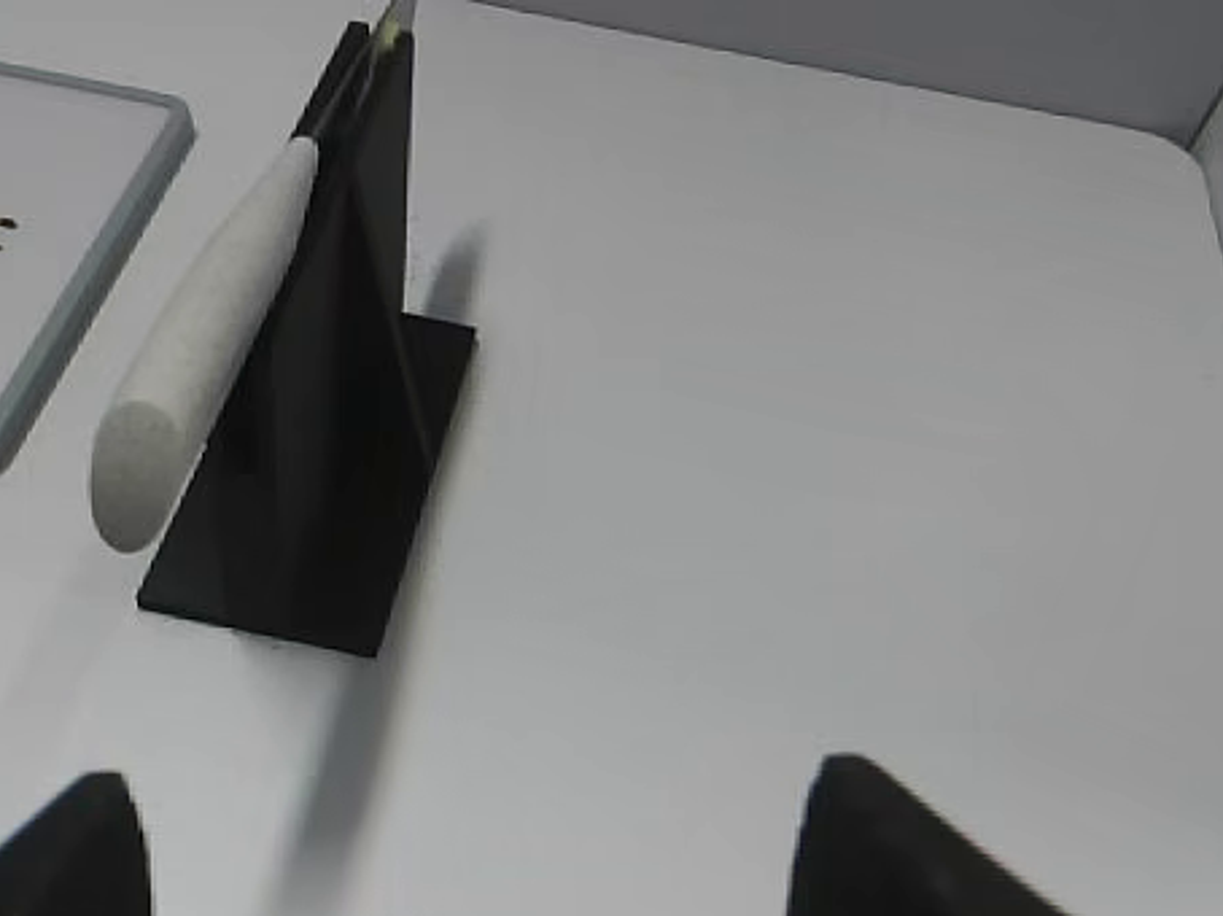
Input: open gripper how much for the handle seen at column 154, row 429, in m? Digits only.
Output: 0.021
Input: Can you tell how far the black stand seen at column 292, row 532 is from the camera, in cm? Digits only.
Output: 38.6
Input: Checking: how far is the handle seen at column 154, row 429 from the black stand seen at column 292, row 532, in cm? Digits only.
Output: 12.2
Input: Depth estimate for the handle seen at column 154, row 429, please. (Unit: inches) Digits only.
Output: 10.4
